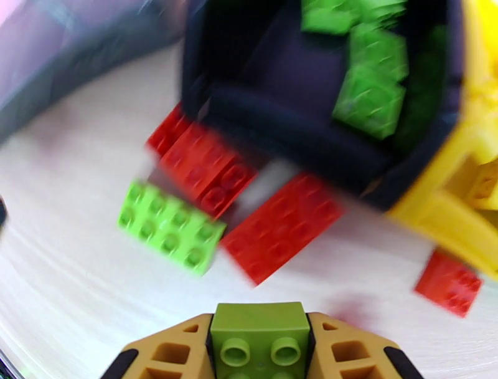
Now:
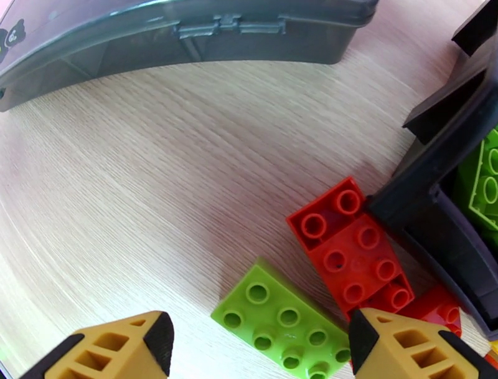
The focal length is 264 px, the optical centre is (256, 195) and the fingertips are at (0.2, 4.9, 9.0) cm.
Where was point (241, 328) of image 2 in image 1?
[130, 226]
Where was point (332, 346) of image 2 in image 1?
[195, 228]
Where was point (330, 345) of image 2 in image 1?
[193, 227]
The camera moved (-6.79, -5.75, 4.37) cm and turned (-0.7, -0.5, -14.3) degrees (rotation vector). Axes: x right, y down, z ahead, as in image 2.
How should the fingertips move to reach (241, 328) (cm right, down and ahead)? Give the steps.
Same point in image 1: (130, 226)
Lens distortion: too large to triangulate
Depth ≈ 9.9 cm
Right of the camera ≈ -0.6 cm
Down from the camera ≈ 5.5 cm
From the fingertips = (right, down, depth) - fingertips = (-0.6, 5.5, 9.9) - (0.2, 4.9, 9.0) = (-0.8, 0.6, 0.9) cm
If I closed now, would that point be between the fingertips? maybe
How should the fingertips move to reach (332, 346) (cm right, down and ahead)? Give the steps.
Same point in image 1: (195, 228)
Lens distortion: too large to triangulate
Depth ≈ 9.5 cm
Right of the camera ≈ 3.3 cm
Down from the camera ≈ 6.5 cm
From the fingertips = (right, down, depth) - fingertips = (3.3, 6.5, 9.5) - (0.2, 4.9, 9.0) = (3.1, 1.6, 0.5) cm
If I closed now, would that point be between the fingertips? maybe
